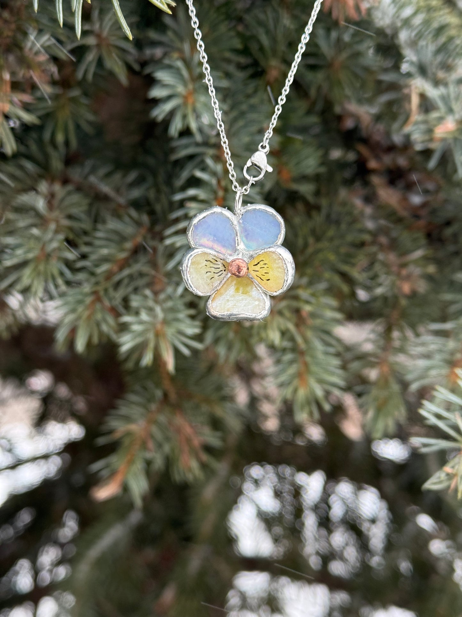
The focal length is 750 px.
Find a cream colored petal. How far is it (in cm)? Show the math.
Pixel: (238, 301)
Edges: (208, 302), (270, 301)
Apparent span = √((270 - 208)² + (302 - 301)²) = 62 px
Actual span ≈ 1.6 cm
Distance = focal length · actual span / apparent span = 750 · 1.6 / 62 = 19.4 cm
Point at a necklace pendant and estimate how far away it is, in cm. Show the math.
Pixel: (238, 261)
Edges: (240, 320), (268, 169)
Apparent span = √((268 - 240)² + (320 - 169)²) = 154 px
Actual span ≈ 4.1 cm
Distance = focal length · actual span / apparent span = 750 · 4.1 / 154 = 20.0 cm
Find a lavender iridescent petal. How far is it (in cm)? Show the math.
Pixel: (215, 234)
Edges: (196, 223), (235, 244)
Apparent span = √((235 - 196)² + (244 - 223)²) = 44 px
Actual span ≈ 1.2 cm
Distance = focal length · actual span / apparent span = 750 · 1.2 / 44 = 20.5 cm
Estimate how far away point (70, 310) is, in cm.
20.5
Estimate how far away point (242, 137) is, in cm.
20.5
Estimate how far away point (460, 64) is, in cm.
19.7
